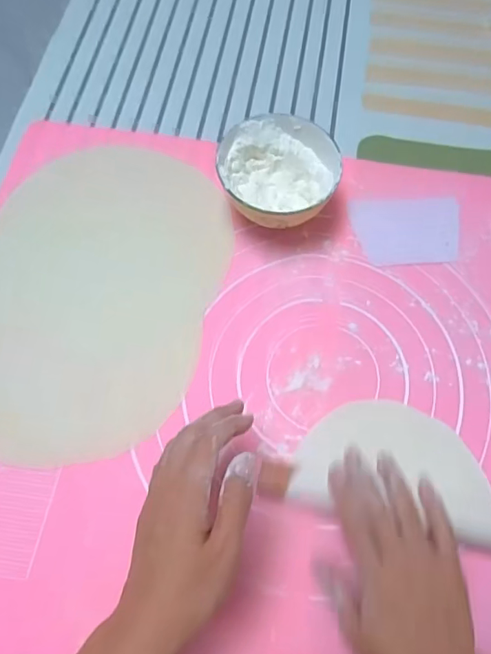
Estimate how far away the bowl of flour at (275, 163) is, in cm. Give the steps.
Edge pixels: (216, 170), (342, 170)
Physical size ≈ 12.5 cm
Size in the image = 342 - 216 = 126 px
Focal length ≈ 500 px
Distance from the camera = focal length × physical size / size in the image = 500 × 12.5 / 126 = 49.6 cm
